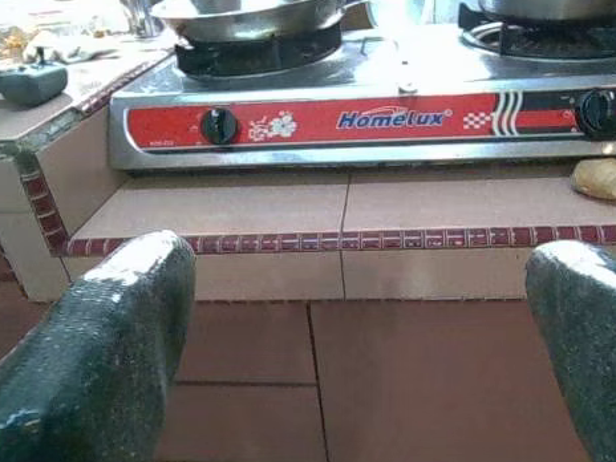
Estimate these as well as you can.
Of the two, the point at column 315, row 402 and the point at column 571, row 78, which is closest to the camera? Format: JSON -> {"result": "point at column 571, row 78"}
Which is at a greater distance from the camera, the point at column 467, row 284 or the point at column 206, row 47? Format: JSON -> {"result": "point at column 206, row 47"}
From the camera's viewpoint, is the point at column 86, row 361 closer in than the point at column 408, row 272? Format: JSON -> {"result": true}
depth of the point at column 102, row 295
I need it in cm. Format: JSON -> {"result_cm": 7.3}
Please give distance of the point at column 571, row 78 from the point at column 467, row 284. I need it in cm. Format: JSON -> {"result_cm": 24.6}
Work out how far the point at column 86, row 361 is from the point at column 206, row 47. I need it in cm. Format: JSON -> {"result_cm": 66.6}
